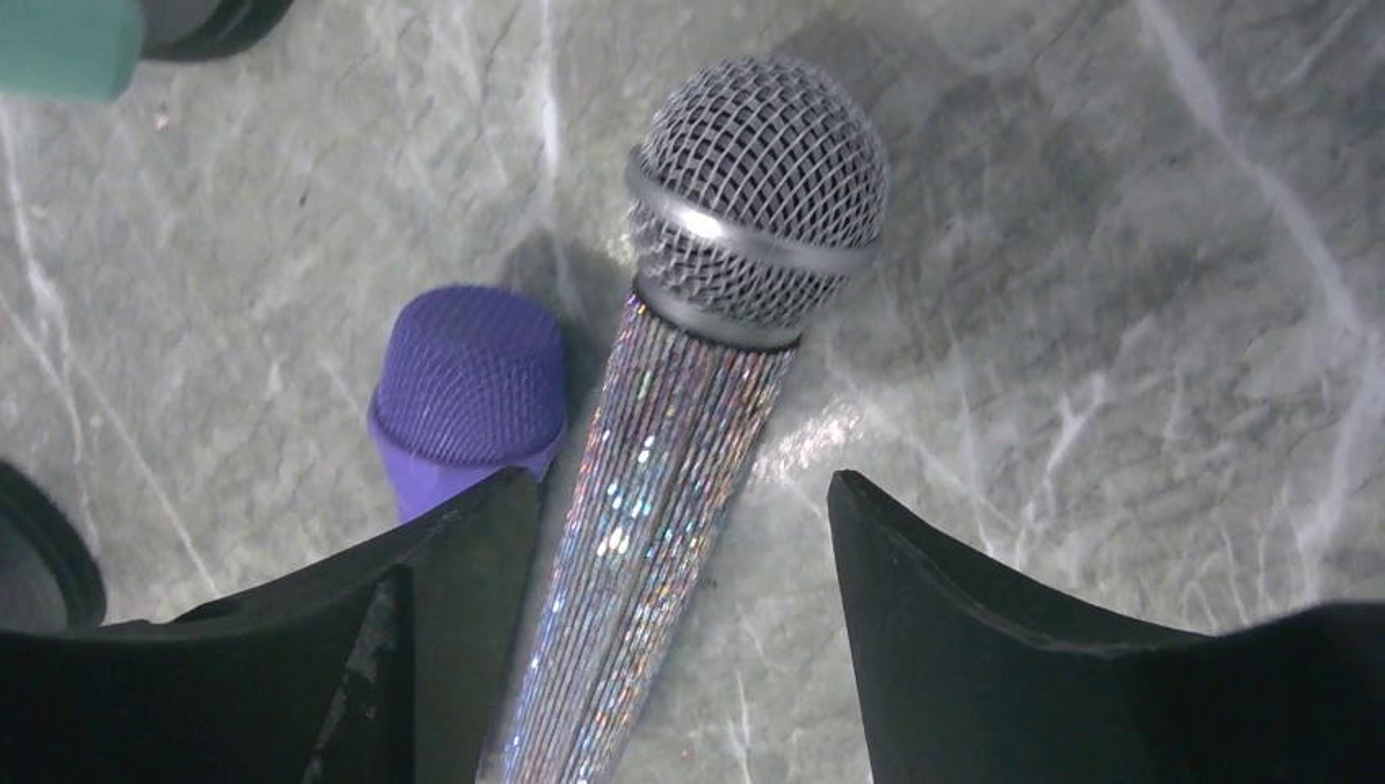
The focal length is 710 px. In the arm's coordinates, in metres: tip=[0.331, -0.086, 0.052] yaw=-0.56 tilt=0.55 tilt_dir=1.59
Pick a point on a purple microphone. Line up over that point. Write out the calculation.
Purple microphone: pixel (469, 407)
Where the gripper would land: (683, 469)
Gap right in the image ≈ -0.051 m
Gap up in the image ≈ 0.009 m
Image right, in the arm's axes = (cos(yaw), sin(yaw)) = (cos(-0.56), sin(-0.56)) = (0.847, -0.531)
Image up, in the arm's axes = (-sin(yaw), cos(yaw)) = (0.531, 0.847)
Move = gap right · image right + gap up · image up = -0.051 · (0.847, -0.531) + 0.009 · (0.531, 0.847) = (-0.038, 0.035) m
Target = tip + move = (0.331, -0.086) + (-0.038, 0.035) = (0.293, -0.051) m
Length of the move = √((-0.038)² + 0.035²) = 0.052 m
Lined up already (within 0.02 m)? 0.052 ≥ 0.02, so no
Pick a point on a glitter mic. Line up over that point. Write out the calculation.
Glitter mic: pixel (757, 172)
Where the gripper would land: (683, 469)
Gap right in the image ≈ 0.016 m
Gap up in the image ≈ 0.063 m
Image right, in the arm's axes = (cos(yaw), sin(yaw)) = (cos(-0.56), sin(-0.56)) = (0.847, -0.531)
Image up, in the arm's axes = (-sin(yaw), cos(yaw)) = (0.531, 0.847)
Move = gap right · image right + gap up · image up = 0.016 · (0.847, -0.531) + 0.063 · (0.531, 0.847) = (0.047, 0.045) m
Target = tip + move = (0.331, -0.086) + (0.047, 0.045) = (0.378, -0.041) m
Length of the move = √(0.047² + 0.045²) = 0.065 m
Lined up already (within 0.02 m)? 0.065 ≥ 0.02, so no
